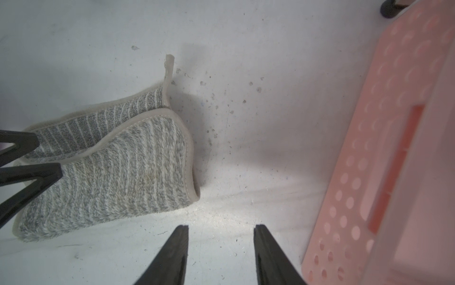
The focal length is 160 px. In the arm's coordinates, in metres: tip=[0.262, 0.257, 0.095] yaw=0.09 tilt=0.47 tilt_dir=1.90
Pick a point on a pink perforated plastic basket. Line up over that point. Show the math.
Pink perforated plastic basket: at (383, 238)
Going straight down, the gripper lands at: (232, 191)
Gap right in the picture ~ 0.087 m
Gap up in the picture ~ 0.003 m
Picture right, in the arm's axes = (cos(yaw), sin(yaw)) = (cos(0.09), sin(0.09)) = (0.996, 0.090)
Picture up, in the arm's axes = (-sin(yaw), cos(yaw)) = (-0.090, 0.996)
Move = gap right * picture right + gap up * picture up = 0.087 * (0.996, 0.090) + 0.003 * (-0.090, 0.996) = (0.086, 0.011) m
Target = tip + move = (0.262, 0.257) + (0.086, 0.011) = (0.348, 0.268) m
Distance to move = sqrt(0.086**2 + 0.011**2) = 0.087 m
Already lined up (within 0.02 m)? 0.087 >= 0.02, so no
